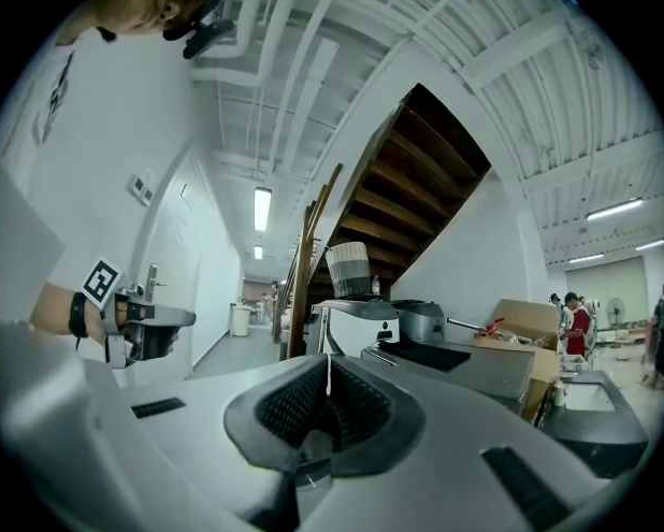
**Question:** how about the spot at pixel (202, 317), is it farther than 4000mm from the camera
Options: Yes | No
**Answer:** No

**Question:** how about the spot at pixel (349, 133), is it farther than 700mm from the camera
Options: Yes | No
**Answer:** Yes

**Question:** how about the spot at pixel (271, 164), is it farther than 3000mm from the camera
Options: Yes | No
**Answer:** No

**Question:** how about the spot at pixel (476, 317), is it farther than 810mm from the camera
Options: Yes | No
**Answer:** Yes

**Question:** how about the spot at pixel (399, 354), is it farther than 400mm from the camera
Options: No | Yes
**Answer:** Yes

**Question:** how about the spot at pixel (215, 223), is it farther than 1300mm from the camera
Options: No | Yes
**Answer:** Yes

